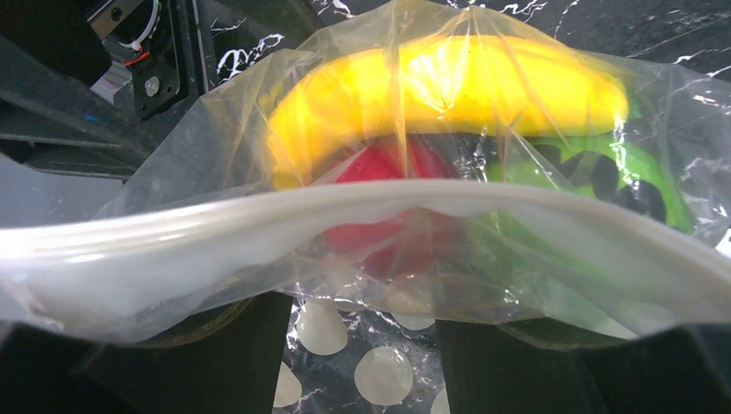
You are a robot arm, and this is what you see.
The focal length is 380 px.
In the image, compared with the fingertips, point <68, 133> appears higher.
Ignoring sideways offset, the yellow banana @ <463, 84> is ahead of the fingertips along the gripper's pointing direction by 29 mm.
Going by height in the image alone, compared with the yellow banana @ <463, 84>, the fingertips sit lower.
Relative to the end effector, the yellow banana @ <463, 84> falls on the right.
